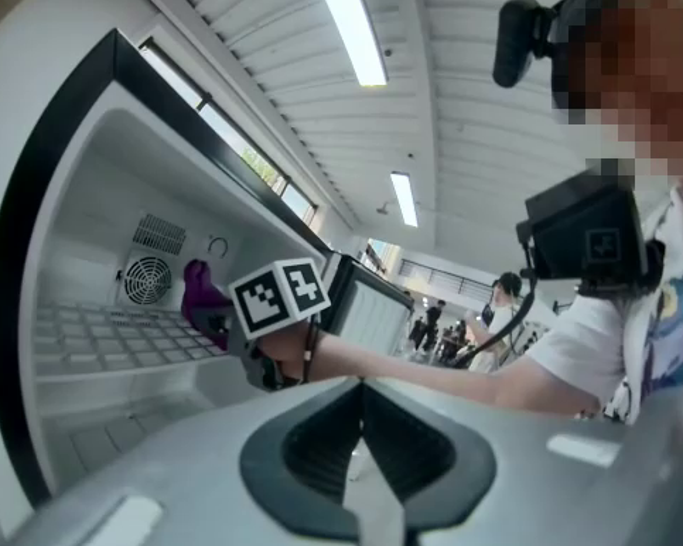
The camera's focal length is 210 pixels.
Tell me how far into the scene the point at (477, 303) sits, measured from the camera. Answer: It's about 11.6ft away.
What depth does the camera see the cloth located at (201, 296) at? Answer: Its depth is about 0.9ft.
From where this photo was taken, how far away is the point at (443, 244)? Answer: 12.3ft, roughly.
